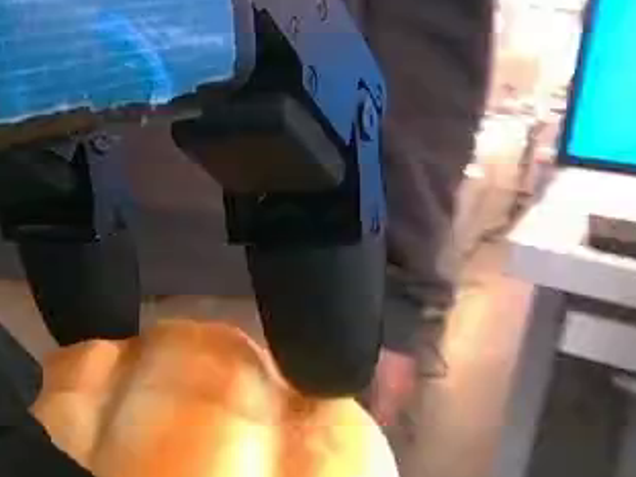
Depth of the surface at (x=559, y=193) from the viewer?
Approximately 1354 mm.

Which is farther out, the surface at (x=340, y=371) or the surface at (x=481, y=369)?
The surface at (x=481, y=369) is further away.

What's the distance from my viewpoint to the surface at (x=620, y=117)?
It's roughly 1083 mm from the lens.

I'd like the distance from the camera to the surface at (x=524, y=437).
1305 mm, roughly.

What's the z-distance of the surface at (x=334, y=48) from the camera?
130 mm, roughly.

